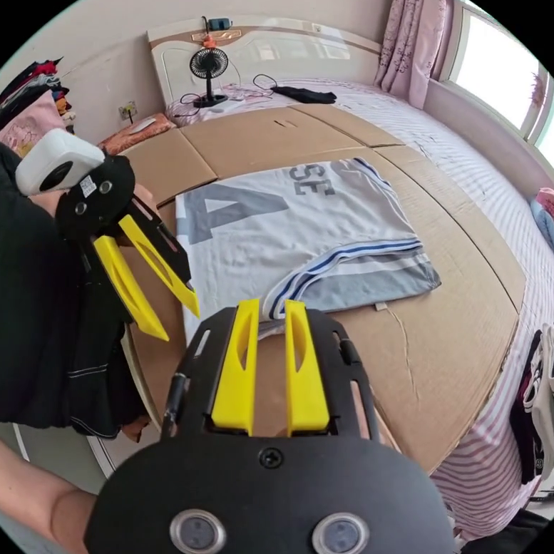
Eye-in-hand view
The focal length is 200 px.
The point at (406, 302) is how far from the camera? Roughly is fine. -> 355 mm
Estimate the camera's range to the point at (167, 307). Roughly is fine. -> 341 mm
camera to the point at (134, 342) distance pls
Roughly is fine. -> 306 mm
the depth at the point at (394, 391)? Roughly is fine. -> 271 mm
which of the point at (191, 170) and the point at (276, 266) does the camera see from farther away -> the point at (191, 170)
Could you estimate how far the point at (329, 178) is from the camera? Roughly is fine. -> 512 mm
